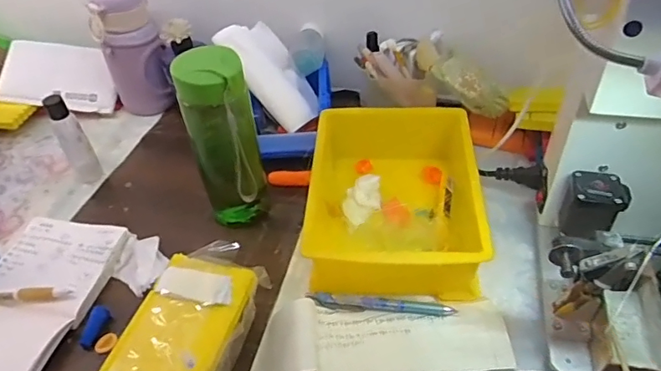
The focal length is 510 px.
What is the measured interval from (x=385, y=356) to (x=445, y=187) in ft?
0.750

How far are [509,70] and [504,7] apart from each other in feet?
0.317

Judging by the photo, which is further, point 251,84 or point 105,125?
point 105,125

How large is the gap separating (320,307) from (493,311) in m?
0.166

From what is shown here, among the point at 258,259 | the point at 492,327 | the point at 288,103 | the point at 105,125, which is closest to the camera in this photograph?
the point at 492,327

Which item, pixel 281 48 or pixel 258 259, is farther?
pixel 281 48

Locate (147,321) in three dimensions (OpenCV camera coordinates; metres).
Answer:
(-0.145, 0.108, 0.404)

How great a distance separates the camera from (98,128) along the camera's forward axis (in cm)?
76.5

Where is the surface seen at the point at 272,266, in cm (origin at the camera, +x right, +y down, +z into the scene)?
(-6.3, 8.8, 54.9)

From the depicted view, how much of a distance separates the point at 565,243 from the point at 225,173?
13.28 inches

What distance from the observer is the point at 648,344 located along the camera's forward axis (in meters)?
0.419

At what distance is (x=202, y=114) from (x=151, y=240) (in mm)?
164

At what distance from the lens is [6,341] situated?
49.0 cm

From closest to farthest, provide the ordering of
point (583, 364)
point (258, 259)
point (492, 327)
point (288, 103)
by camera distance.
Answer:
1. point (583, 364)
2. point (492, 327)
3. point (258, 259)
4. point (288, 103)

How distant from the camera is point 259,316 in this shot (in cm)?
50.1

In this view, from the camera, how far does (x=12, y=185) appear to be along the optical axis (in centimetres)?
69.2

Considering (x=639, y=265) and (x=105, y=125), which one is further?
(x=105, y=125)

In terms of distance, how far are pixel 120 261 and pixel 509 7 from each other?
24.11 inches

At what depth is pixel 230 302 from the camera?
41.9 centimetres

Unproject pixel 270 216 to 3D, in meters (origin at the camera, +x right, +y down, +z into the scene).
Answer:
(-0.071, 0.038, 0.605)

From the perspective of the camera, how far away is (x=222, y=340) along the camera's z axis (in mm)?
399

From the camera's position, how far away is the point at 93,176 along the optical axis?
67.9 cm

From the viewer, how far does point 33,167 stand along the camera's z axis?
2.355 ft
